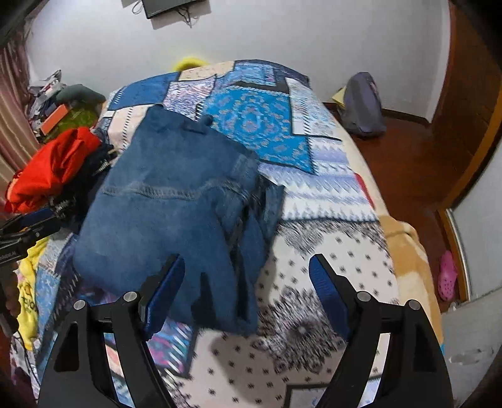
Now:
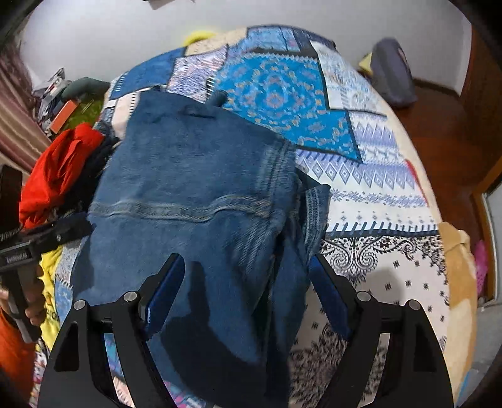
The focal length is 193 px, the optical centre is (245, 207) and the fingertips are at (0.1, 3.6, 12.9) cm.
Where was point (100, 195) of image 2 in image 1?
[111, 180]
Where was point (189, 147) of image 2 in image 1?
[185, 151]
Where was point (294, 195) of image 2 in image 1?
[256, 184]
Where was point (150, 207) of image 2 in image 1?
[153, 189]
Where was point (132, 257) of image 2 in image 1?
[138, 222]
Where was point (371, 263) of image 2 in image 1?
[317, 239]
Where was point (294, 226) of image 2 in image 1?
[256, 205]
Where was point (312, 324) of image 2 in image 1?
[272, 285]
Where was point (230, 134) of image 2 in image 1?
[215, 145]
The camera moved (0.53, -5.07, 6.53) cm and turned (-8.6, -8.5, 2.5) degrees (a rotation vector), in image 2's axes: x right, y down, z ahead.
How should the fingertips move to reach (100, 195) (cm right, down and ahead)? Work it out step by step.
Match in image 1: (111, 180)
Lens distortion: noticeable, but triangulation still works here
Corrected for the turn = (111, 180) rotated by (8.6, 8.5, -2.5) degrees = (145, 158)
Disparity in x = 145 - 100 = 45 px
Pixels from centre = 145 - 245 = -100 px
Depth = (focal length * move right - pixels from centre * move ahead) / disparity = (193 * 0.53 - (-100) * 6.53) / 45 = (102.29 - (-653)) / 45 = 755.29 / 45 = 16.8 cm
Right of the camera: about -15.8 cm
Down from the camera: about -1.4 cm
Offset = (right, down, depth) - fingertips = (-15.8, -1.4, 16.8) - (0.1, 3.6, 12.9) = (-15.9, -5.0, 3.9) cm
Between the fingers? no
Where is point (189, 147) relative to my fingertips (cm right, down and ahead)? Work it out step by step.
Match in image 1: (185, 151)
Lens distortion: too large to triangulate
Estimated depth: about 17.2 cm
Right of the camera: about -5.3 cm
Down from the camera: about -5.7 cm
Offset = (right, down, depth) - fingertips = (-5.3, -5.7, 17.2) - (0.1, 3.6, 12.9) = (-5.4, -9.3, 4.3) cm
Between the fingers? no
